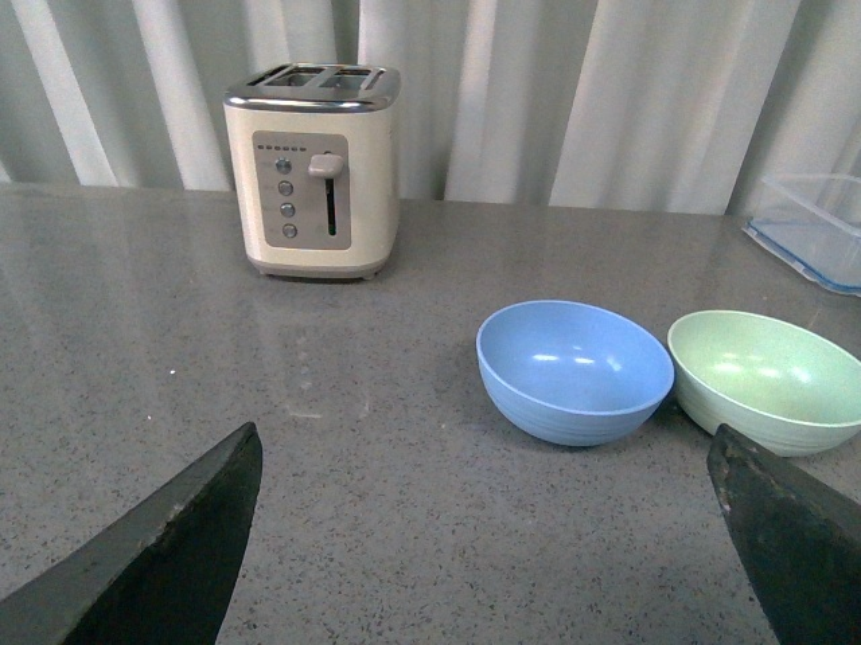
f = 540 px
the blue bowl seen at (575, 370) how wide Just about 12.7 centimeters.
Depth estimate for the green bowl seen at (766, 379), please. 41.2 centimeters or so.
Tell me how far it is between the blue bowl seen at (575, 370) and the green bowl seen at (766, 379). About 14.9 centimeters apart.
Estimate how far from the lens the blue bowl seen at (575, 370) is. That's 41.4 centimeters.
